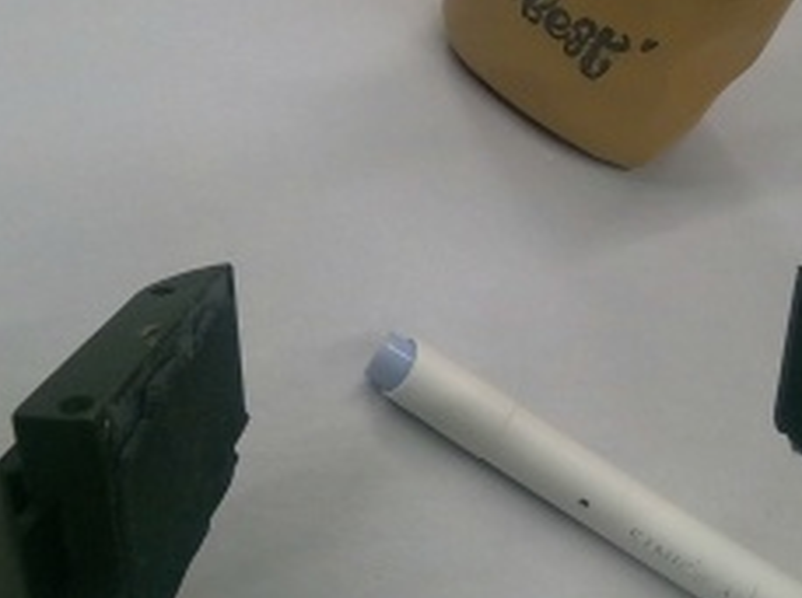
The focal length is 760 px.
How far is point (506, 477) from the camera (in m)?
0.148
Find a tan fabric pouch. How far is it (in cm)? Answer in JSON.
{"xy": [646, 1], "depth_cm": 17.1}
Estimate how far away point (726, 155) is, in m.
0.231
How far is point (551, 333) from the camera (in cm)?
17.2
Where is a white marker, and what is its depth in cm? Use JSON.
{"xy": [639, 519], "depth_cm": 14.1}
